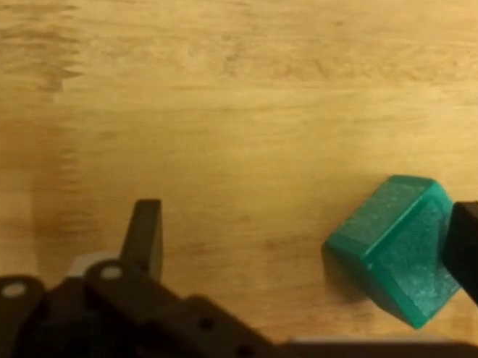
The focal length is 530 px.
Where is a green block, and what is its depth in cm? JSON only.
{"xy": [384, 244], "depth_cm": 16.1}
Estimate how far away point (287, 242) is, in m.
0.180
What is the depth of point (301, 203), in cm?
17.8
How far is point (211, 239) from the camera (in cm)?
17.5
